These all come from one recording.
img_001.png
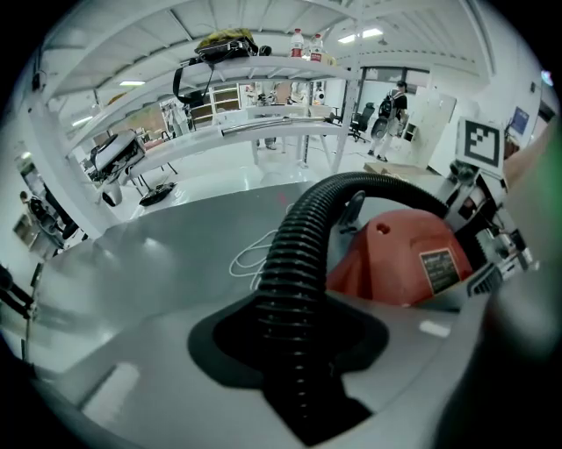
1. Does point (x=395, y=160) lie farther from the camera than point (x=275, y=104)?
yes
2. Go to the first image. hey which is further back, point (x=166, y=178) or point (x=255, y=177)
point (x=166, y=178)
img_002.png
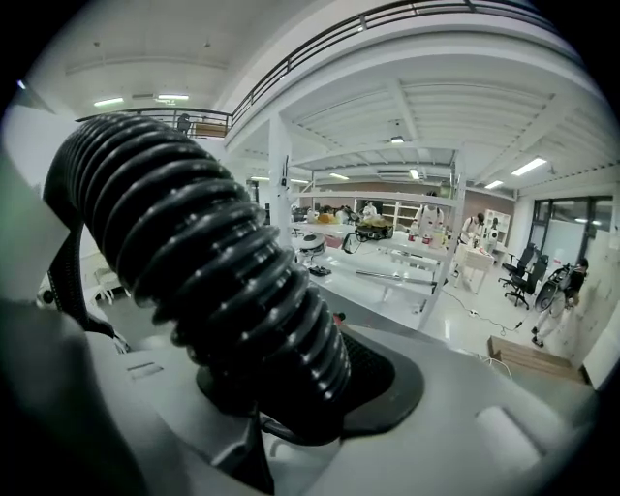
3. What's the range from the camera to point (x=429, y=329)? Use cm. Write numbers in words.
one hundred thirty-nine centimetres
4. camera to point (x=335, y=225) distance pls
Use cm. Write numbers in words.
two hundred one centimetres
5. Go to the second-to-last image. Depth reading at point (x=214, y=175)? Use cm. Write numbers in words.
one hundred twenty-two centimetres
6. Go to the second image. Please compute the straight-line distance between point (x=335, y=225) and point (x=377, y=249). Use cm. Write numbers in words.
two hundred eighty-seven centimetres
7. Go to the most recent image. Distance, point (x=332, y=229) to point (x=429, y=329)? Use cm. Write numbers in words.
one hundred seventy-six centimetres
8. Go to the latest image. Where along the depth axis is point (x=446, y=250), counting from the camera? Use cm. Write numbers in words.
one hundred one centimetres
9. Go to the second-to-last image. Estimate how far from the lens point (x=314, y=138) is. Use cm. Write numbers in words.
two hundred eighty centimetres
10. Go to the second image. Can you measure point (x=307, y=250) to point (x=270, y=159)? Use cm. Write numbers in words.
one hundred forty-four centimetres
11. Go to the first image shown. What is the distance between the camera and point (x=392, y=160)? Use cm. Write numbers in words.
two hundred forty-three centimetres
